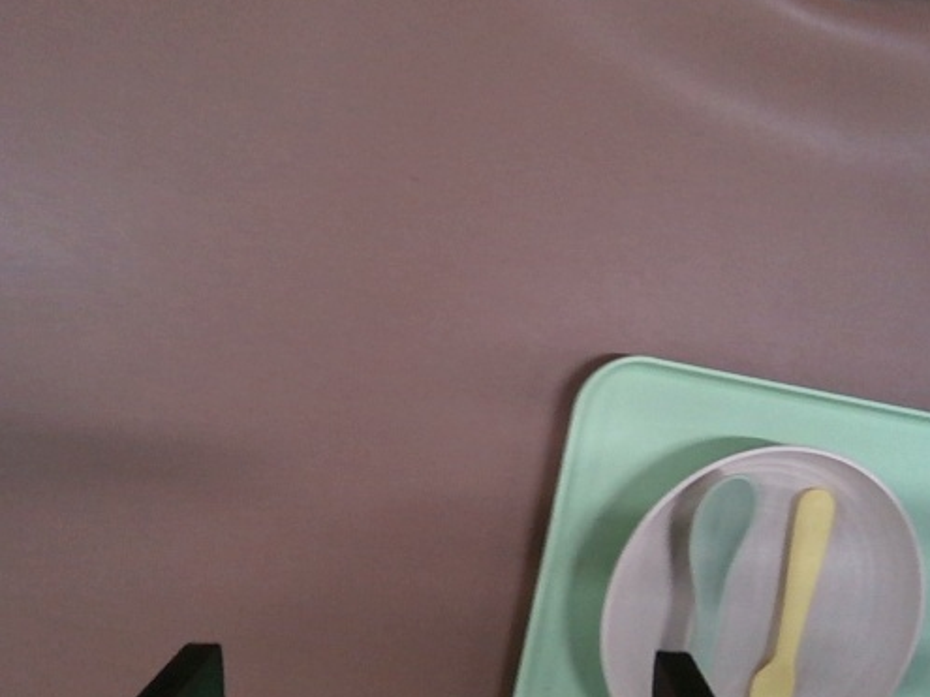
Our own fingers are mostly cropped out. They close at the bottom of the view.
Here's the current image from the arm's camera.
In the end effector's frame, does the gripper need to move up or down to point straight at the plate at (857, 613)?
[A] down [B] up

A

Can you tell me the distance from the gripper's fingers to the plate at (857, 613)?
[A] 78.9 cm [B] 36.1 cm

B

